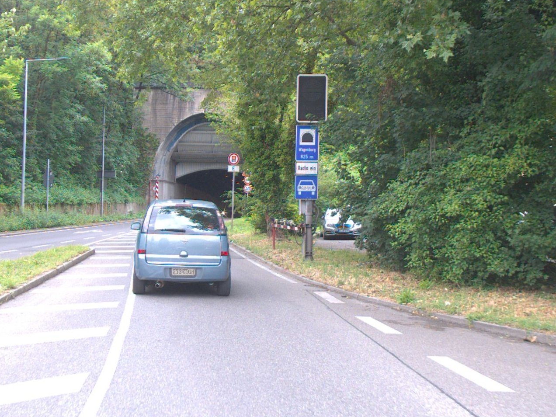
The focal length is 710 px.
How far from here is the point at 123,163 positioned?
57124mm

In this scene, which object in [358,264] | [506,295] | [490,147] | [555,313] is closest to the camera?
[555,313]

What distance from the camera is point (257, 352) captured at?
762cm

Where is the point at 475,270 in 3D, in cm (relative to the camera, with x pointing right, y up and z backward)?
(351, -106, -1286)

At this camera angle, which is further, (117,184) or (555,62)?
(117,184)

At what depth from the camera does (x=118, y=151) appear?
59582mm

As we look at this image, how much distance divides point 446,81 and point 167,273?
22.0 ft

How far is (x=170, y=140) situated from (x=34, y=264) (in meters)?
60.3

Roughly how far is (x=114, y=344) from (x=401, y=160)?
8.95 metres

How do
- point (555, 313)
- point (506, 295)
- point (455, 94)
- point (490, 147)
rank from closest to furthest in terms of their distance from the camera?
point (555, 313), point (506, 295), point (490, 147), point (455, 94)

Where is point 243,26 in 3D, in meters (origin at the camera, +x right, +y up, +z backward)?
(-0.82, 4.13, -16.72)

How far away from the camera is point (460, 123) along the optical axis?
13908 mm

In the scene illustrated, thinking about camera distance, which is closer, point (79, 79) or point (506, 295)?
point (506, 295)

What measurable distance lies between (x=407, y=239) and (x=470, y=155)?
102 inches

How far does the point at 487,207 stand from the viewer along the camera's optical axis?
41.2 feet

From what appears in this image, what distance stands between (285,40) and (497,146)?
6.24 m

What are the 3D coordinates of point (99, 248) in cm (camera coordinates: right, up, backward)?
(-587, -126, -2295)

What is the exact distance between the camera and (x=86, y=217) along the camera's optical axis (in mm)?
44468

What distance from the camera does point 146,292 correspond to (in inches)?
448

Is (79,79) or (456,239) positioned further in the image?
(79,79)

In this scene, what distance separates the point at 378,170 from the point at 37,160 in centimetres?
3359

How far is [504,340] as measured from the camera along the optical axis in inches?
362

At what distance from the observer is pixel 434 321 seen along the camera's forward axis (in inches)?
418
